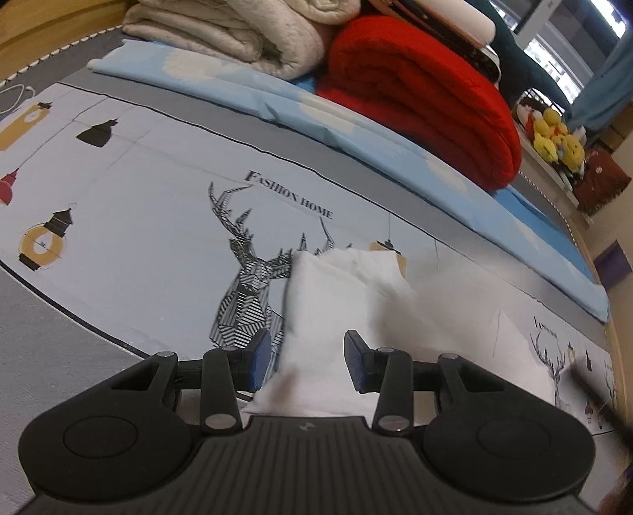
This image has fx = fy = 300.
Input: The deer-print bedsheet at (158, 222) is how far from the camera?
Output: Around 0.282 m.
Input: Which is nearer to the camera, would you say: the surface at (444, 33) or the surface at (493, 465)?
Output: The closer one is the surface at (493, 465).
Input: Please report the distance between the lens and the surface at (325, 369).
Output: Its depth is about 0.271 m.
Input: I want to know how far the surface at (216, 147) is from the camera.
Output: 0.376 m, roughly.
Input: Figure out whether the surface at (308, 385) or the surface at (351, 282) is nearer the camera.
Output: the surface at (308, 385)
